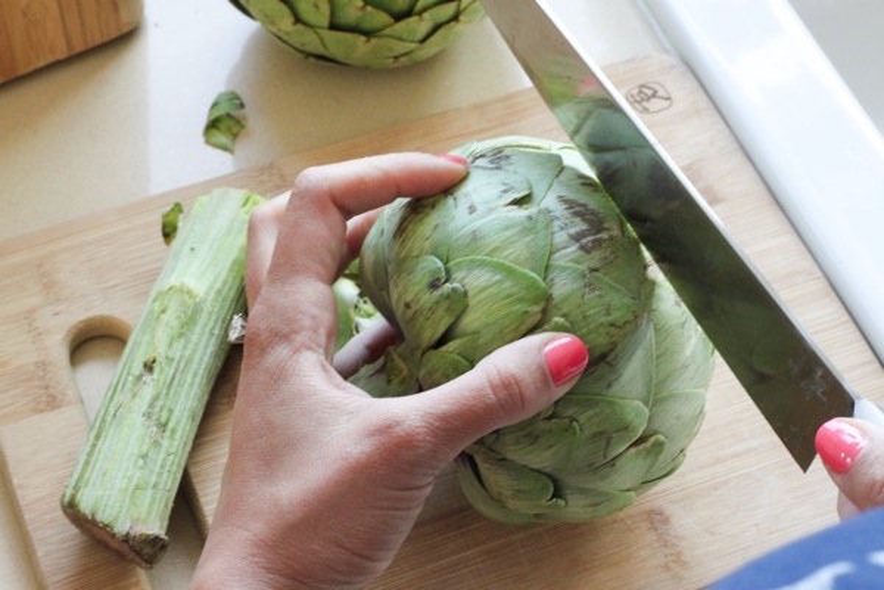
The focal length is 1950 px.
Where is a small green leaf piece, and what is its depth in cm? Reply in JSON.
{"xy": [224, 121], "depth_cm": 76.6}
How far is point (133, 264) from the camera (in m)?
0.718
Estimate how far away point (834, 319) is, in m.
0.709
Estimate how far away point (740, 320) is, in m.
0.610
